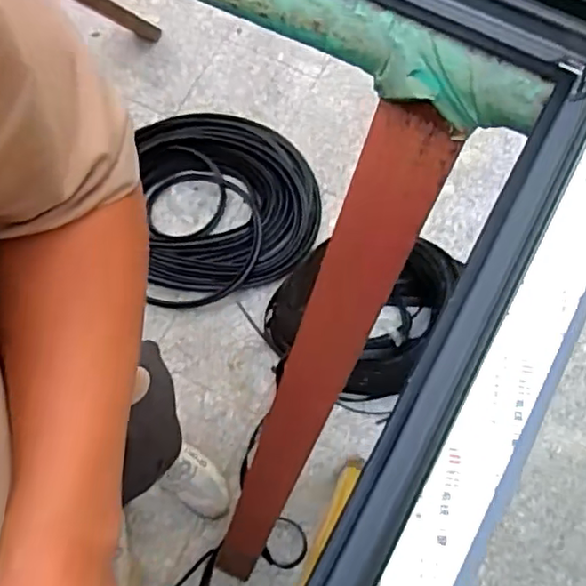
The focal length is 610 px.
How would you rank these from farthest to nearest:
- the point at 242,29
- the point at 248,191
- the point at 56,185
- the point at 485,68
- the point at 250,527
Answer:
the point at 242,29
the point at 248,191
the point at 250,527
the point at 485,68
the point at 56,185

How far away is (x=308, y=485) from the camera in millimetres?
1435

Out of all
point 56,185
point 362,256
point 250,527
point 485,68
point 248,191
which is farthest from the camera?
point 248,191

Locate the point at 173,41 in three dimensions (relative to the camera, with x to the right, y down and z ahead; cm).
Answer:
(-34.9, -73.6, 179.8)

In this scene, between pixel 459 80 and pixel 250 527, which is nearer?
pixel 459 80

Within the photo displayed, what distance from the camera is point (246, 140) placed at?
5.465 ft

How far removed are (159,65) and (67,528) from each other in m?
1.67

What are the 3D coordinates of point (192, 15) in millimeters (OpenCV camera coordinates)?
(-295, -814, 1804)

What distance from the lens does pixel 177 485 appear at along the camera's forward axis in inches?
54.23

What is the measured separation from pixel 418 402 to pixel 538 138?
0.711 feet

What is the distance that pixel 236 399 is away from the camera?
4.916ft

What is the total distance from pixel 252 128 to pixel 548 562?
4.275 ft

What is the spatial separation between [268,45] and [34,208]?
1627 mm

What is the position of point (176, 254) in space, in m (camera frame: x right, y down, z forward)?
(-0.297, -0.098, 1.562)

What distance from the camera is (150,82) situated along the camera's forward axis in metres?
1.76

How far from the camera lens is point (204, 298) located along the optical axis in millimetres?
1559

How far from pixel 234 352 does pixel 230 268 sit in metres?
0.21

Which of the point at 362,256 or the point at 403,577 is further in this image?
the point at 362,256

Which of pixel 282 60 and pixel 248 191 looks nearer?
pixel 248 191

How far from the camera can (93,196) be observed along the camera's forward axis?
12.53 inches

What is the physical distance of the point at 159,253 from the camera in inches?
61.61

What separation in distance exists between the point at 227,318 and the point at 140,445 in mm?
736

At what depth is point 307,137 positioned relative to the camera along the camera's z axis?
1.70m
